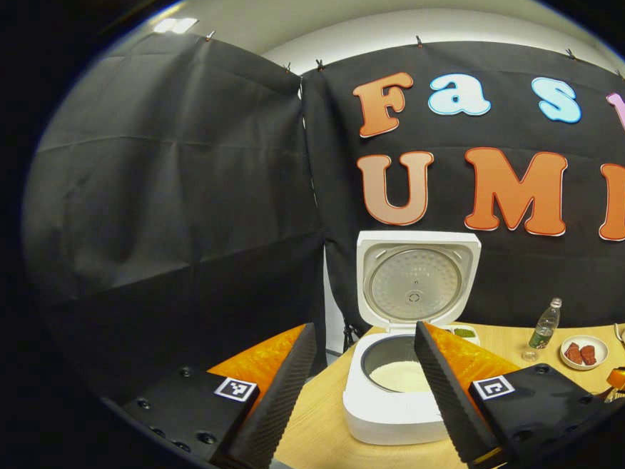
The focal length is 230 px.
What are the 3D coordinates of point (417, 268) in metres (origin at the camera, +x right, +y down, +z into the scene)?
(0.204, 0.077, 0.408)

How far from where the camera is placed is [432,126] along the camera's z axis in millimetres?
682

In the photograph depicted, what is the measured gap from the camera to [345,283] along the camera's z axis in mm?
1196

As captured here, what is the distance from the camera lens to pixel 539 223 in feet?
1.46

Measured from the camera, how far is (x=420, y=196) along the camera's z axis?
30.70 inches

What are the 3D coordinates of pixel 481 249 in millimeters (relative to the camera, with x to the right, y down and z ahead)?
(574, 59, 624)

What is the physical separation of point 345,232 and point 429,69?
0.97 metres

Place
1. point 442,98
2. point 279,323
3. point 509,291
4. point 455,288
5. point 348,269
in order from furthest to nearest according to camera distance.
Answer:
point 348,269 → point 279,323 → point 442,98 → point 509,291 → point 455,288

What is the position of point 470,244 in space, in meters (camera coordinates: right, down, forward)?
(0.285, 0.021, 0.343)

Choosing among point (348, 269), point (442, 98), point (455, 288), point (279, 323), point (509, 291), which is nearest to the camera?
point (455, 288)

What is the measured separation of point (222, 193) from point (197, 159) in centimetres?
15.5

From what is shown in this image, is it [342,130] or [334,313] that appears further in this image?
[334,313]

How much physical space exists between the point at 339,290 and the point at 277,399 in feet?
3.95

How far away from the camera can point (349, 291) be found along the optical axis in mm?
1196

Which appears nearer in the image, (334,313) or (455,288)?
(455,288)

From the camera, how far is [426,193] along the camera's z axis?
0.76m

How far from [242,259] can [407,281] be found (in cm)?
54.3

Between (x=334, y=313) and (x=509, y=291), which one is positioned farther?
(x=334, y=313)

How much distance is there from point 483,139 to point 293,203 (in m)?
0.82

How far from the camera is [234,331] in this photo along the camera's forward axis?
72.8 cm

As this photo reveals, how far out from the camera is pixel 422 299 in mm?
431

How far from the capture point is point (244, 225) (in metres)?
0.77

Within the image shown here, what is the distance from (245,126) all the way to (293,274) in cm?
73.6
